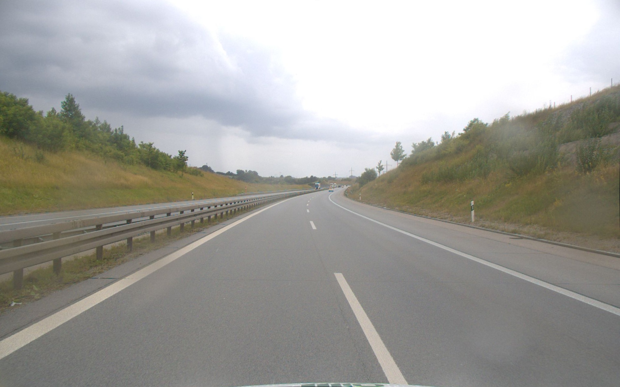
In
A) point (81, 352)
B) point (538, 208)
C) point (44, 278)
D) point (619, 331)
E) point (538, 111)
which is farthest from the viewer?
point (538, 111)

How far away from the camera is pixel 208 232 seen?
18.9 m

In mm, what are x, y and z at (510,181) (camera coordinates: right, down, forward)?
(11467, -480, 30558)

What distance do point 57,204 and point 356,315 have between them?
40.5m

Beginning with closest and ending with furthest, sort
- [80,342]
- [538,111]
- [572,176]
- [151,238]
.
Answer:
[80,342], [151,238], [572,176], [538,111]

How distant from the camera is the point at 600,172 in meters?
23.7

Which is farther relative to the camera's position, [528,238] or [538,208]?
[538,208]

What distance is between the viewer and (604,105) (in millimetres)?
39810

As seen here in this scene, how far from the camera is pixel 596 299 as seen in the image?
7782 millimetres

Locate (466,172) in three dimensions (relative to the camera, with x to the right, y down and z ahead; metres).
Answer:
(12.68, -1.46, 43.66)

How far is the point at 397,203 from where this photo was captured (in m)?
51.2

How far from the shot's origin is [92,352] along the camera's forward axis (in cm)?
488

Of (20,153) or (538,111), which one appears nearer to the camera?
(20,153)

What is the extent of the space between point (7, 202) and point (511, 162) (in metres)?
34.8

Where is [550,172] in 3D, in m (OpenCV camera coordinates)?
(13.70, -1.03, 30.35)

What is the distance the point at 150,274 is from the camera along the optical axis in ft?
30.8

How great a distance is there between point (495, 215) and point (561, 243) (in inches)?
395

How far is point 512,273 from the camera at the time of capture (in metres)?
10.3

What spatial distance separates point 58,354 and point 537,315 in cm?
555

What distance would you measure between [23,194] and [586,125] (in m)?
41.4

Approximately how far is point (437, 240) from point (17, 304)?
42.5 feet

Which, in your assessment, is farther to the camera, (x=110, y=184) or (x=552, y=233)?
(x=110, y=184)

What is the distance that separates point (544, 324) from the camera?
6260mm
